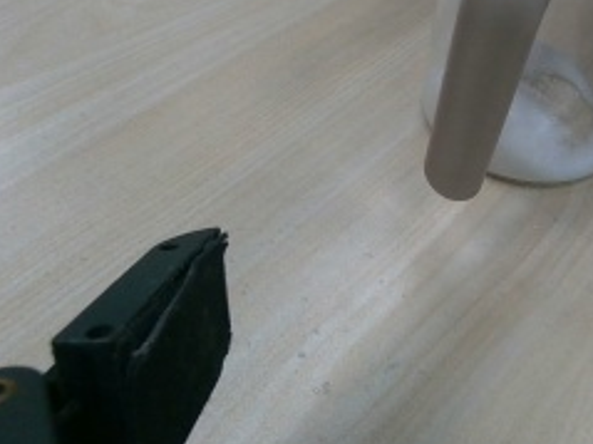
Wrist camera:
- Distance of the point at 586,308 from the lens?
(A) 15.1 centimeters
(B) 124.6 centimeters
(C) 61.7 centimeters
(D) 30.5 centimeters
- (A)
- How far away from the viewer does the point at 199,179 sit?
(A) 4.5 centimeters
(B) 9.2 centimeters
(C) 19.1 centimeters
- (C)
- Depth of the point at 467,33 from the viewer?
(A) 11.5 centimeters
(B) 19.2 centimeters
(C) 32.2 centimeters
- (A)
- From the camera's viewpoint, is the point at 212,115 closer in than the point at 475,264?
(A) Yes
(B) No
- (B)
